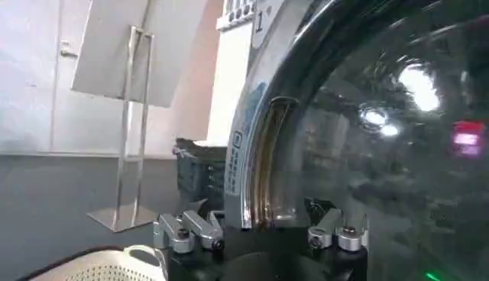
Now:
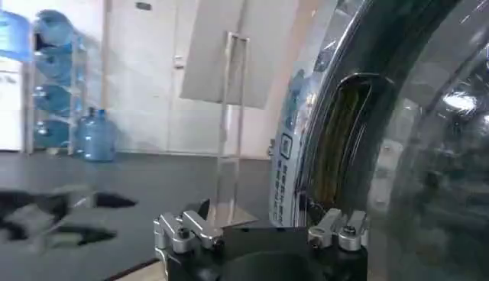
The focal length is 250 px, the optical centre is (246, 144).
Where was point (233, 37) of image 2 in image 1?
[137, 32]
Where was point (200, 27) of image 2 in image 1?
[98, 16]
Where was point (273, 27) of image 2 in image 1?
[179, 27]
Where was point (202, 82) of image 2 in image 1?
[100, 75]
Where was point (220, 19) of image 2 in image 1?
[122, 11]
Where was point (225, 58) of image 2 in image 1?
[127, 53]
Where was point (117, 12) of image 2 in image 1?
out of view
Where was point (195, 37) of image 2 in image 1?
[93, 26]
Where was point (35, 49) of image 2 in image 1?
out of view
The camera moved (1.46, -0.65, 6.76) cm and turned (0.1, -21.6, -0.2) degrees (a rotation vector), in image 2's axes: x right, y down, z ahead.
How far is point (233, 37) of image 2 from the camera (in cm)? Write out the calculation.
In image 1: (137, 32)
Lens distortion: small
With the camera's turn undone = (137, 32) rotated by (-0.1, 21.6, 0.2) degrees = (238, 42)
Parallax in x = 238 - 233 = 5 px, too small to triangulate
Depth: about 132.5 cm
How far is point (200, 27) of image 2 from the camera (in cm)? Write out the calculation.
In image 1: (98, 16)
Lens distortion: small
With the camera's turn undone = (98, 16) rotated by (-0.1, 21.6, 0.2) degrees = (207, 33)
Parallax in x = 207 - 200 = 7 px, too small to triangulate
Depth: about 121.9 cm
